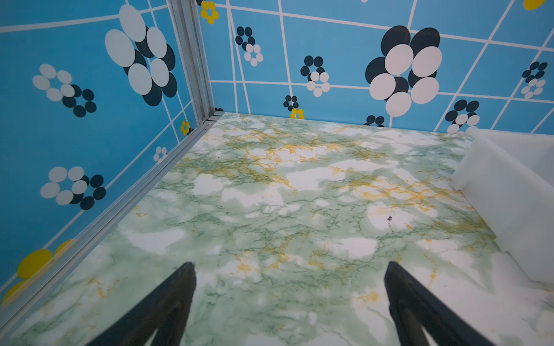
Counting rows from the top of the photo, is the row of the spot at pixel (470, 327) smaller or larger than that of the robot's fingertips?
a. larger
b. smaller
a
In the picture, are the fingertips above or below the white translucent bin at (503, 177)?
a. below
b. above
a
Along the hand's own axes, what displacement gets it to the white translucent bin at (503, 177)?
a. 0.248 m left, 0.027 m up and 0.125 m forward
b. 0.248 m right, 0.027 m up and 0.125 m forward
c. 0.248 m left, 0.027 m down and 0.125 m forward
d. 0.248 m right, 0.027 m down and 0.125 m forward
d
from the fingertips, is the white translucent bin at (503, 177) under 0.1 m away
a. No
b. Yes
a
